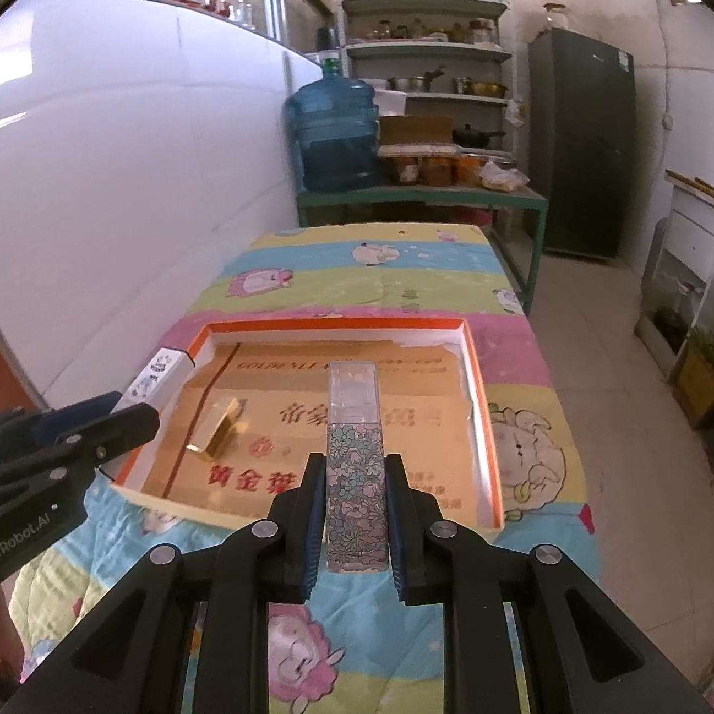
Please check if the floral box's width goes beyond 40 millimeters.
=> no
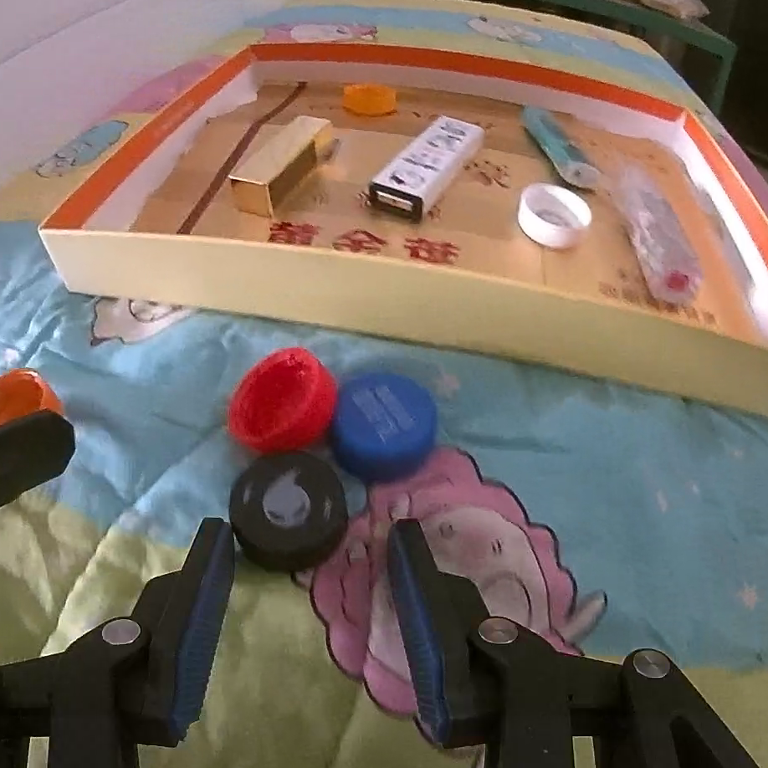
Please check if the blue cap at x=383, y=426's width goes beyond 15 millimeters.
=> yes
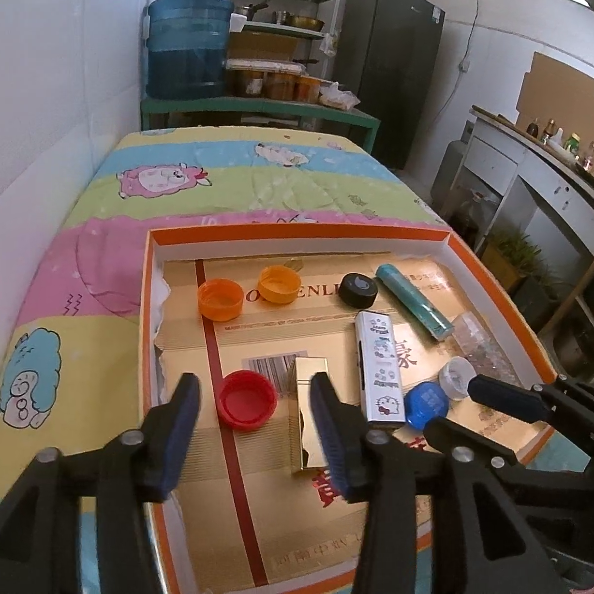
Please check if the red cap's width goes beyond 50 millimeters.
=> no
